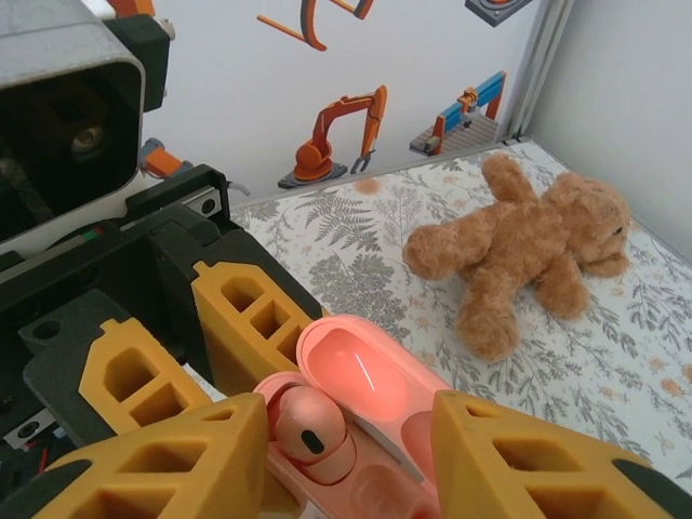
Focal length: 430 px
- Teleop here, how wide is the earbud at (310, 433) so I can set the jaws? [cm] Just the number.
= 1.6
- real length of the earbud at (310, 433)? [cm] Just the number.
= 2.3
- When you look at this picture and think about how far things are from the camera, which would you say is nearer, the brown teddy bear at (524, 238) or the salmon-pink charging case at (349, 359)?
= salmon-pink charging case
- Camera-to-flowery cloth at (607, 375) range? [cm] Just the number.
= 45.0
